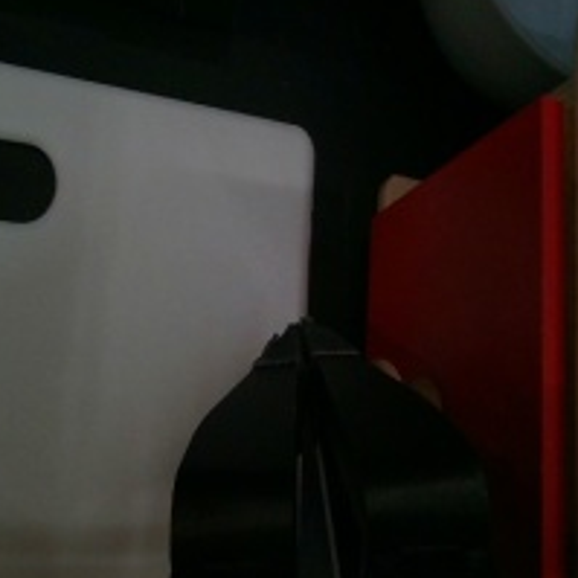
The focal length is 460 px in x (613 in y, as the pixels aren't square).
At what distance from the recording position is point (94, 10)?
187mm

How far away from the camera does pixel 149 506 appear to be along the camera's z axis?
0.565ft

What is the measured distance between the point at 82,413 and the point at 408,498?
138mm

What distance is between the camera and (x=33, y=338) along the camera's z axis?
16.7 centimetres

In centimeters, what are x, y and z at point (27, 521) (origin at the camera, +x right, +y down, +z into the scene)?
(-9.5, 6.3, 16.0)

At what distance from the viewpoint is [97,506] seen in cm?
16.7

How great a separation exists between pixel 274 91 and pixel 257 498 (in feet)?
0.54

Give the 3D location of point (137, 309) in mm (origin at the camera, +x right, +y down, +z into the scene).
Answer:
(-60, 6, 179)

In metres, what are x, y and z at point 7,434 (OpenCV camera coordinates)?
(-0.103, 0.040, 0.161)

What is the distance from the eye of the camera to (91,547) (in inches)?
6.49

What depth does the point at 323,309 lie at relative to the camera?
0.20 meters

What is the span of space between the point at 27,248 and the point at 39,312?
19 mm

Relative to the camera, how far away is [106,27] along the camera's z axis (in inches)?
7.39

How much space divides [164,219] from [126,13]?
2.71 inches

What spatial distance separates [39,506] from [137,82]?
0.13 meters

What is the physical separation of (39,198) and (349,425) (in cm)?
14.7

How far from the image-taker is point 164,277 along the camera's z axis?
7.22 inches

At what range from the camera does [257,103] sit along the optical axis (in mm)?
203
